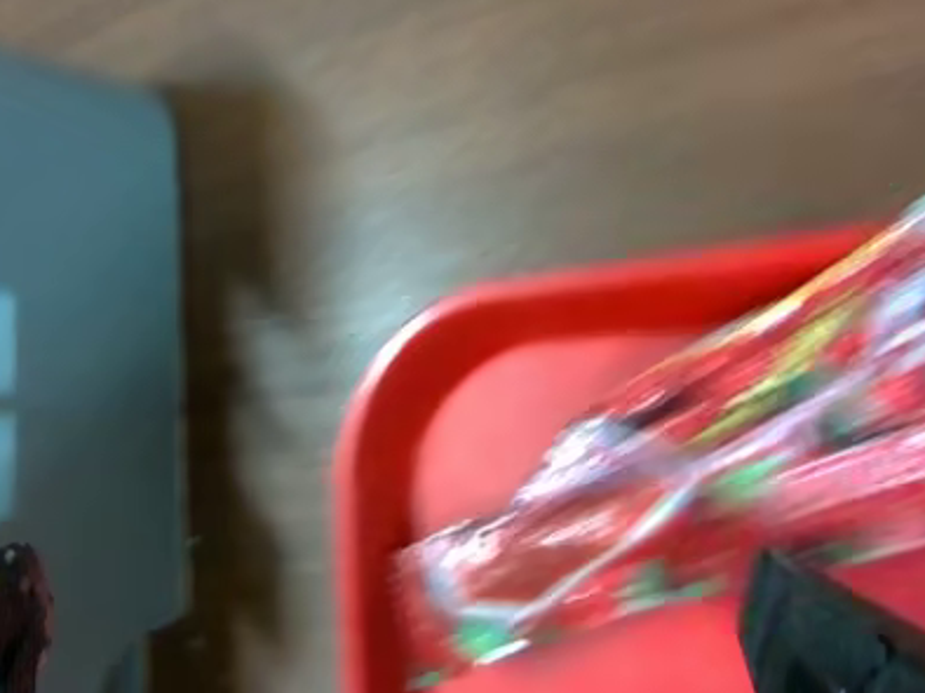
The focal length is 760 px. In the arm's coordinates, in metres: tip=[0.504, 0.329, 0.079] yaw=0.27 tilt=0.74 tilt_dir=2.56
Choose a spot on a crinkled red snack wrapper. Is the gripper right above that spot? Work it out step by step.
Crinkled red snack wrapper: at (905, 414)
Spot straight below the gripper: (576, 503)
Error right in the picture ≈ 0.058 m
Error up in the picture ≈ 0.019 m
Picture right, in the arm's axes = (cos(yaw), sin(yaw)) = (cos(0.27), sin(0.27)) = (0.964, 0.267)
Picture up, in the arm's axes = (-sin(yaw), cos(yaw)) = (-0.267, 0.964)
Move = error right * picture right + error up * picture up = 0.058 * (0.964, 0.267) + 0.019 * (-0.267, 0.964) = (0.051, 0.034) m
Target = tip + move = (0.504, 0.329) + (0.051, 0.034) = (0.555, 0.363) m
Distance to move = sqrt(0.051^2 + 0.034^2) = 0.061 m
Lined up (within 0.02 m)? 0.061 >= 0.02, so no
